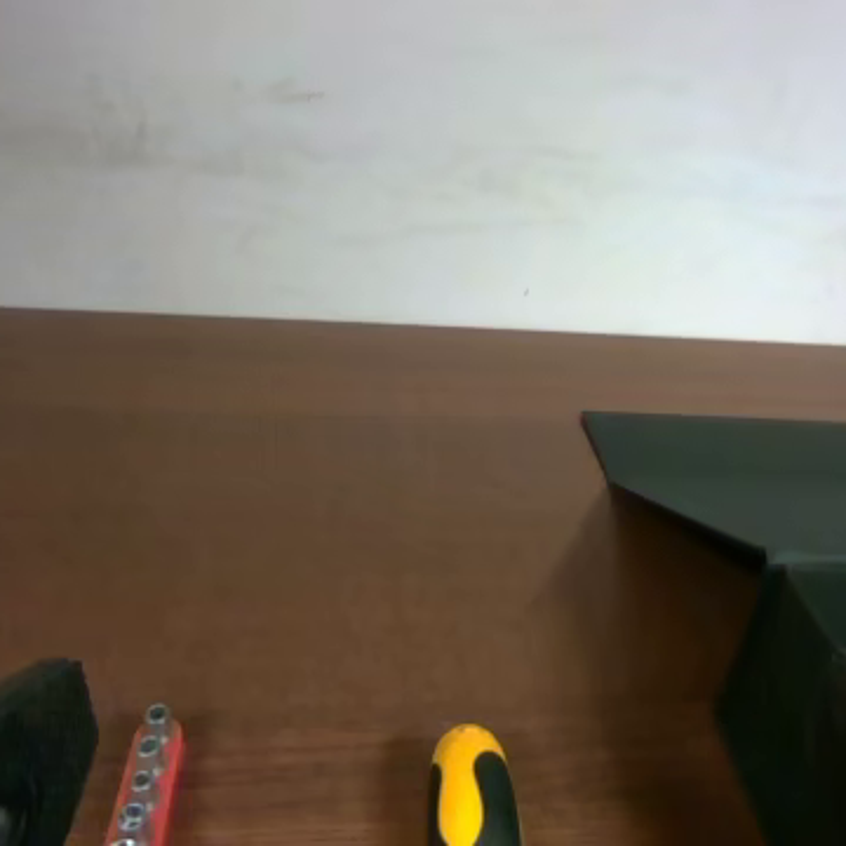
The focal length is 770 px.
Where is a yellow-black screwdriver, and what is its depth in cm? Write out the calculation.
Position in the image: (473, 802)
Edges: (431, 784), (511, 784)
Apparent size = 511 − 431 = 80 px
True size ≈ 2.6 cm
Depth = focal length × true size / apparent size = 770 × 2.6 / 80 = 25.0 cm
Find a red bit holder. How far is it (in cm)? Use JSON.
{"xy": [151, 779], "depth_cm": 24.8}
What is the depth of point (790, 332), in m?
0.679
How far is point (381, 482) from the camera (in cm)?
43.4
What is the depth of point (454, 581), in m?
0.369
